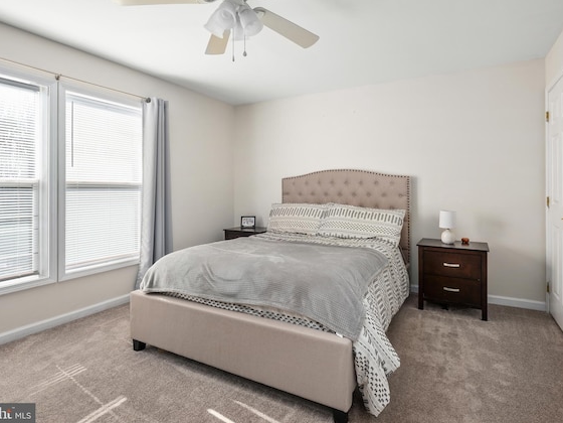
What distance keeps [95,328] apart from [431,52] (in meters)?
3.83

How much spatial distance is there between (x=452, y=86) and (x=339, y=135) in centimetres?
131

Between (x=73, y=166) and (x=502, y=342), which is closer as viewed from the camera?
(x=502, y=342)

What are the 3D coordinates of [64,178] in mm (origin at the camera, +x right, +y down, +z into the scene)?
(-1908, -288, 2884)

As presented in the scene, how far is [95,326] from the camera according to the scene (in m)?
2.83

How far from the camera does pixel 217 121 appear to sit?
4.52m

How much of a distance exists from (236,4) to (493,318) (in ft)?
10.5

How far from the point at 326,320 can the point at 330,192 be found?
8.23ft

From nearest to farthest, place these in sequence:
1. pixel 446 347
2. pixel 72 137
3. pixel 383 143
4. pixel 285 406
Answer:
pixel 285 406 → pixel 446 347 → pixel 72 137 → pixel 383 143

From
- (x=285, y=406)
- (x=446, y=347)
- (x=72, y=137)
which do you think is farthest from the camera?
(x=72, y=137)

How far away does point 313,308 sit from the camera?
5.60ft

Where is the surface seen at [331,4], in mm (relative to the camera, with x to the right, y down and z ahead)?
(339, -1402, 2183)

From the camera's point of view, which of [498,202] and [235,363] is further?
[498,202]

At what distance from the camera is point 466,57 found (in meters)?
3.01

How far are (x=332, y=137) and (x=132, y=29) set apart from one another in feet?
7.89

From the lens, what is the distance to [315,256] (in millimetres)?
2309

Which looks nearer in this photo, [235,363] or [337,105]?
[235,363]

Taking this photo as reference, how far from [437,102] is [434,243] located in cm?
153

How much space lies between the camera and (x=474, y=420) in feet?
5.21

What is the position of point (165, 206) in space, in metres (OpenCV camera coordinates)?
(-1.30, -0.05, 3.65)

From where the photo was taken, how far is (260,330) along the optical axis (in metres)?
1.82

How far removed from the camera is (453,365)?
2113mm

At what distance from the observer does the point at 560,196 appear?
8.42 feet
